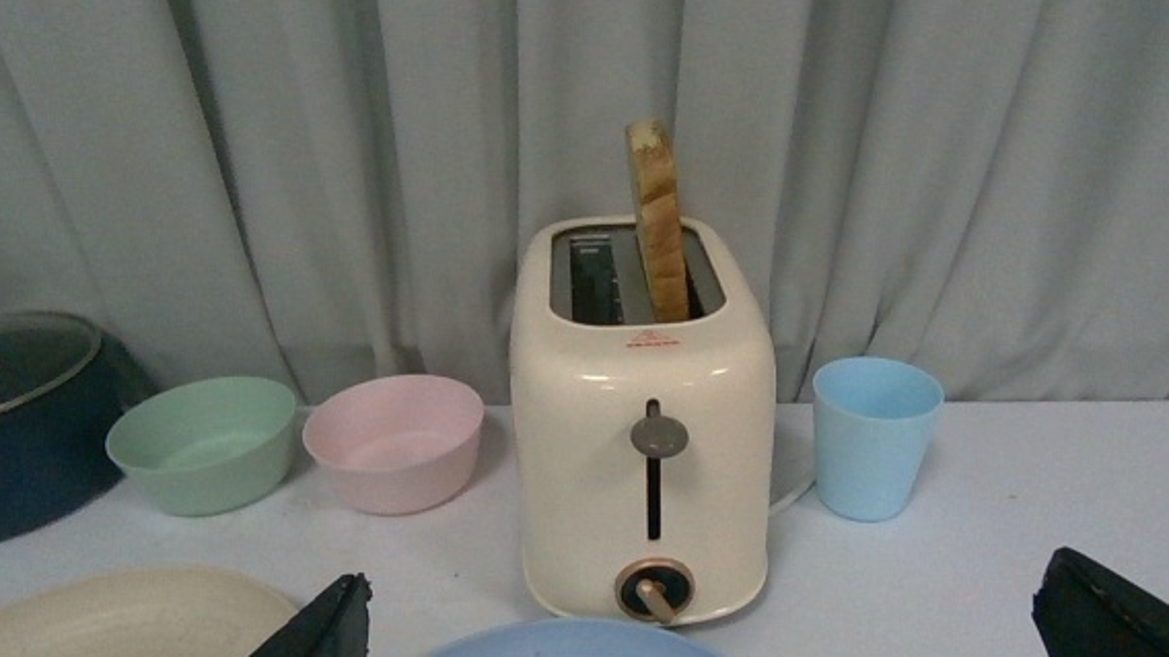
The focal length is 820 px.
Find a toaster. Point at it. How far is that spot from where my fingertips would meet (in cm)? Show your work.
Where the fingertips would meet: pixel (668, 579), depth ~ 10.0 cm
Toaster: pixel (641, 417), depth ~ 36.1 cm
Forward = object depth - fingertip depth = 36.1 - 10.0 = 26.1 cm
Right of the fingertips ~ 0.8 cm
Down from the fingertips ~ -1.3 cm
Total distance = sqrt(forward**2 + right**2 + down**2) = sqrt(26.1**2 + 0.8**2 + (-1.3)**2) = 26.1 cm
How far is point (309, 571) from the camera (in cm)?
48.3
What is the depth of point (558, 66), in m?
0.488
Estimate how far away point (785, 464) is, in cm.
56.8
